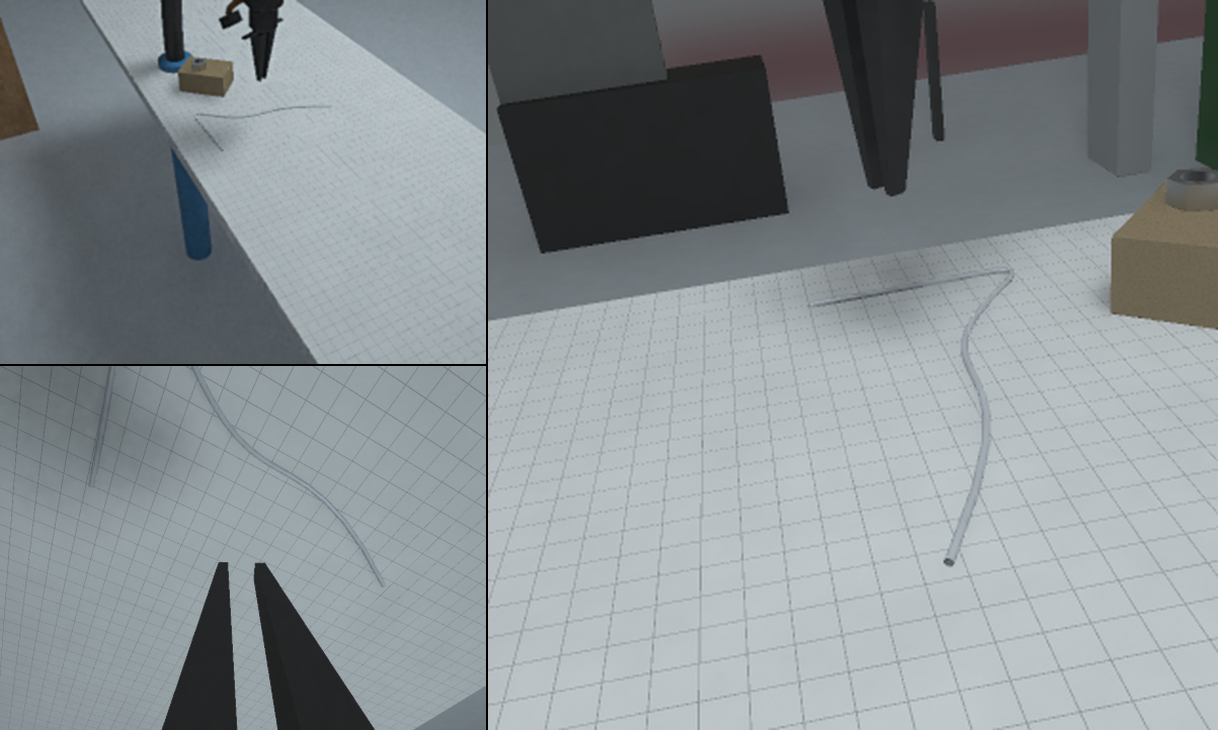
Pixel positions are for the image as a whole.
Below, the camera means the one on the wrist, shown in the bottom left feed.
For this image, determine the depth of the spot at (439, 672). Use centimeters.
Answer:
Around 32.8 cm.
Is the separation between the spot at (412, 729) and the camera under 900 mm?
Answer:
Yep.
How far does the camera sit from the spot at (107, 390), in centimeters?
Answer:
Around 16.8 cm.
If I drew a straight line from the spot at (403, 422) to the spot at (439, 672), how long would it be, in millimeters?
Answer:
Around 307 mm.
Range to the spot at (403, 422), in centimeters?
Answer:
Around 19.1 cm.
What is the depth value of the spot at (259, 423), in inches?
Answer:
Around 7.4 in.
